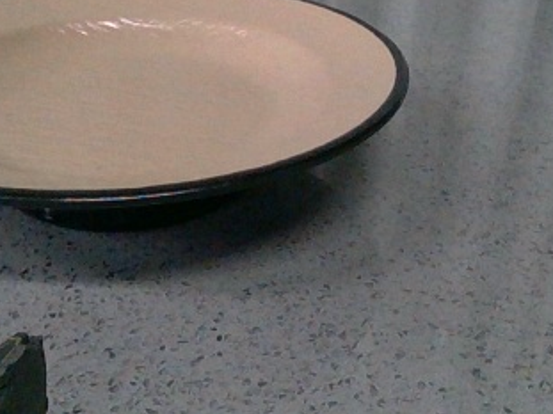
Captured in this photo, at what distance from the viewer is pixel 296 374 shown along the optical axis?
20.2 cm

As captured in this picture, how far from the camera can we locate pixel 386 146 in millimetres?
330

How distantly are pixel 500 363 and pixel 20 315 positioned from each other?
0.146 metres

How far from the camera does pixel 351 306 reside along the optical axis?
22.9 centimetres

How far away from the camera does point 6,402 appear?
0.276ft

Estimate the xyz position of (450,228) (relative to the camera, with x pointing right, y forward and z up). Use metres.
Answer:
(0.066, 0.271, -0.008)

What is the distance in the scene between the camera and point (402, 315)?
0.742ft

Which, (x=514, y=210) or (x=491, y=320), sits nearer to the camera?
(x=491, y=320)

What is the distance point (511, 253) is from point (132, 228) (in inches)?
5.46

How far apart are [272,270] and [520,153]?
5.91 inches

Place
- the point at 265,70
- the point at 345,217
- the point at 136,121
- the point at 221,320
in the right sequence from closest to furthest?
1. the point at 221,320
2. the point at 345,217
3. the point at 136,121
4. the point at 265,70

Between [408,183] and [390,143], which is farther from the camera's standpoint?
[390,143]

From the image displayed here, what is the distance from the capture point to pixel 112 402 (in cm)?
19.0

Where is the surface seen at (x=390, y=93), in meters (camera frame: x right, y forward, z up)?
(0.040, 0.253, 0.041)

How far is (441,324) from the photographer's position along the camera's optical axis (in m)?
0.223

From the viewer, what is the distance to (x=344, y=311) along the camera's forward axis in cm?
22.7

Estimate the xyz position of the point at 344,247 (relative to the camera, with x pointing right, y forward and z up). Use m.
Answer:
(0.024, 0.258, -0.015)

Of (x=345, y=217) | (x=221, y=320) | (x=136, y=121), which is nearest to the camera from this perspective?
(x=221, y=320)

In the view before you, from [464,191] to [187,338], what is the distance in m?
0.142

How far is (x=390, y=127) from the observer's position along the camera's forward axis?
0.350 meters

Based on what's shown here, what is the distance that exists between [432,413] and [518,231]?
0.341 ft

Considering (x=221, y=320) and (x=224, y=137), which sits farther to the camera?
(x=224, y=137)

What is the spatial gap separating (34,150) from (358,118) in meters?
0.127
